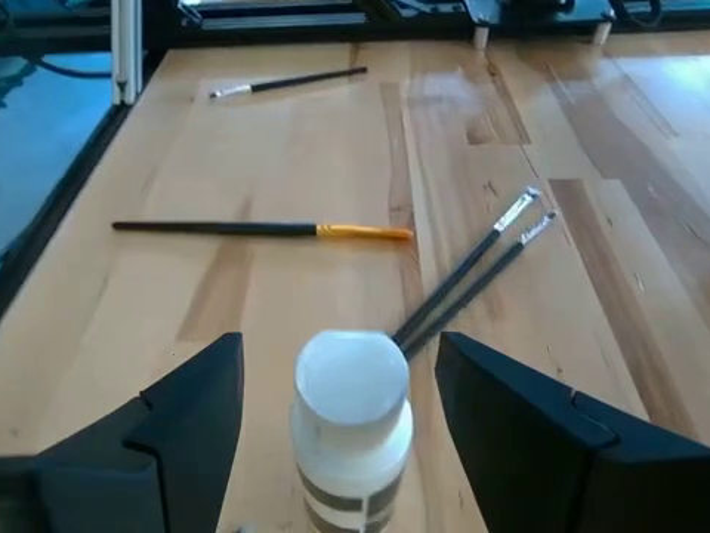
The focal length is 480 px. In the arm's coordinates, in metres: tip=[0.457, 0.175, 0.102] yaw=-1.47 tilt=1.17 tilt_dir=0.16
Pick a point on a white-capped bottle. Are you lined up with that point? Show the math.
White-capped bottle: pixel (349, 415)
Spot straight below the gripper: (350, 362)
Error right in the picture ≈ -0.001 m
Error up in the picture ≈ -0.013 m
Picture right, in the arm's axes = (cos(yaw), sin(yaw)) = (cos(-1.47), sin(-1.47)) = (0.101, -0.995)
Picture up, in the arm's axes = (-sin(yaw), cos(yaw)) = (0.995, 0.101)
Move = error right × picture right + error up × picture up = -0.001 × (0.101, -0.995) + (-0.013) × (0.995, 0.101) = (-0.013, 0.000) m
New position = tip + move = (0.457, 0.175) + (-0.013, 0.000) = (0.444, 0.175) m
Length of the move = √((-0.013)² + 0.000²) = 0.013 m
Lined up (within 0.02 m)? 0.013 < 0.02, so yes
